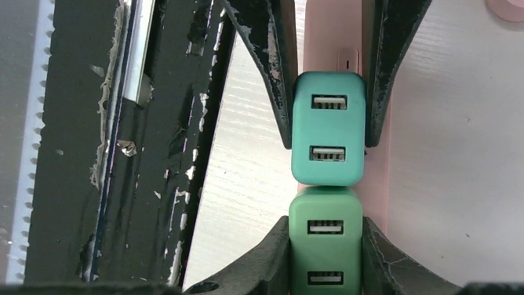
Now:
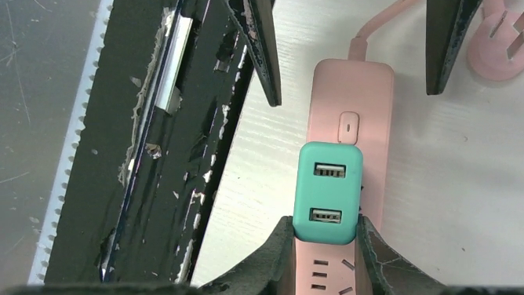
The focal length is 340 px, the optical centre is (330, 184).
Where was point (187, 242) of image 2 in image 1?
[175, 244]
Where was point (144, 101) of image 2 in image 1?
[110, 93]
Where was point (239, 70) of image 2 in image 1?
[215, 52]
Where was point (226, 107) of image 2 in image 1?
[204, 95]
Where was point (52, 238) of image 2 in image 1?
[25, 248]
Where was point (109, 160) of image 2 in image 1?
[77, 161]
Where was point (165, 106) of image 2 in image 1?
[134, 97]
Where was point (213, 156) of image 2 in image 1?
[195, 151]
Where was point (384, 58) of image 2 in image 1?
hidden
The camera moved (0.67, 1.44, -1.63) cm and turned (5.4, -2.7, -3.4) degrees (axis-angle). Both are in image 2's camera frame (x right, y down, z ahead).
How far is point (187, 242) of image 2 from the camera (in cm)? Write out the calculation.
Match in image 1: (175, 244)
Lens distortion: small
Corrected for the turn = (175, 244) rotated by (-5.4, 2.7, 3.4) degrees = (187, 267)
Parallax in y = 267 - 242 = 25 px
Pixels from centre = 267 - 184 = 83 px
Depth = (focal length * move down - pixels from centre * move ahead) / parallax = (340 * 1.44 - 83 * (-1.63)) / 25 = (489.6 - (-135.29)) / 25 = 624.89 / 25 = 25.0 cm
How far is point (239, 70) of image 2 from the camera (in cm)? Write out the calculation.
Match in image 1: (215, 52)
Lens distortion: small
Corrected for the turn = (215, 52) rotated by (-5.4, 2.7, 3.4) degrees = (243, 83)
Parallax in y = 83 - 70 = 13 px
Pixels from centre = 83 - 184 = -101 px
Depth = (focal length * move down - pixels from centre * move ahead) / parallax = (340 * 1.44 - (-101) * (-1.63)) / 13 = (489.6 - 164.63) / 13 = 324.97 / 13 = 25.0 cm
